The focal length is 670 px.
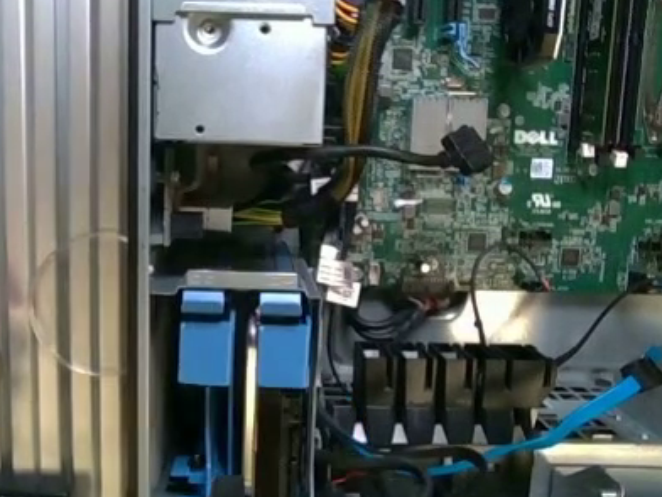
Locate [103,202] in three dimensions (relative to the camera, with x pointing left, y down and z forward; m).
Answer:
(0.144, -0.029, 0.409)

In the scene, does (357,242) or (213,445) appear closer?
(213,445)

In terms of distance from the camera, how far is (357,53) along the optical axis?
0.309 metres

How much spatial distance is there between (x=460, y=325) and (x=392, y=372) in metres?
0.108

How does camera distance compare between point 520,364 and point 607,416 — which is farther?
point 607,416

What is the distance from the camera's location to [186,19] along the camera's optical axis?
236 millimetres

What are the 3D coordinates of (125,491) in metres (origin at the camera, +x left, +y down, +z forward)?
(0.139, 0.164, 0.437)

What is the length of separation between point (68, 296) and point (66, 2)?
7.22 inches

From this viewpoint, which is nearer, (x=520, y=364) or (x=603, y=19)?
(x=520, y=364)

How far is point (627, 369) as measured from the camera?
1.088 ft

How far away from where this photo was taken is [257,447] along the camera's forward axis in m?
0.280

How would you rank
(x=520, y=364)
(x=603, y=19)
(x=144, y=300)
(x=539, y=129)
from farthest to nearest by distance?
(x=539, y=129) → (x=603, y=19) → (x=520, y=364) → (x=144, y=300)

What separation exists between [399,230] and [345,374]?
0.095 meters

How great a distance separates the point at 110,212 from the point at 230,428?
0.601ft

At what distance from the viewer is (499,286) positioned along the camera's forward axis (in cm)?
42.1

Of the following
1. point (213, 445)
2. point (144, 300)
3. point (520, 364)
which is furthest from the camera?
point (520, 364)

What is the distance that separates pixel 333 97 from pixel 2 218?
0.223 metres

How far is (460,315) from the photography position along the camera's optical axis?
0.437m

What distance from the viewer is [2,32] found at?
0.388m

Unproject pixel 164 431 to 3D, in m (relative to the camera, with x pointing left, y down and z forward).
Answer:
(0.076, 0.083, 0.296)

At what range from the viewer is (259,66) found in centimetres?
24.3

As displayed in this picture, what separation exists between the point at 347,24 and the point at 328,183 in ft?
0.295

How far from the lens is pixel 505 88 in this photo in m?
0.404
